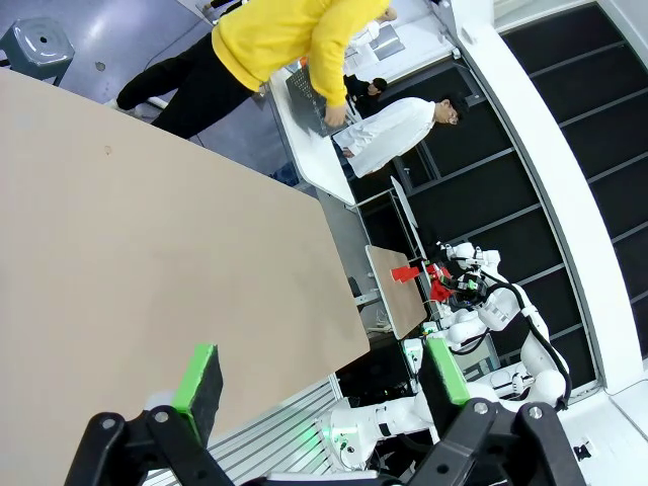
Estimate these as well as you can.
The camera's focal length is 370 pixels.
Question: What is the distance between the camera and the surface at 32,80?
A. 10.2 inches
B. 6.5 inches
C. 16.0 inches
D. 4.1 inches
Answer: C

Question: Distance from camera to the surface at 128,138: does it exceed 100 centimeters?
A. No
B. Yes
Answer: A

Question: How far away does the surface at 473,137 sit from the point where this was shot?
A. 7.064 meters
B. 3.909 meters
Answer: B

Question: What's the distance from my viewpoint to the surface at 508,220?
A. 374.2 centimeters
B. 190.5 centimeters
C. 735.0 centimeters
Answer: A

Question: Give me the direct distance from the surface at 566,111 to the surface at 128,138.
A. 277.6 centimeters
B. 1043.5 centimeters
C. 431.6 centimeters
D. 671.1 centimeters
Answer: C

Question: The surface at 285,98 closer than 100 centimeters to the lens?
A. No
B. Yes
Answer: A

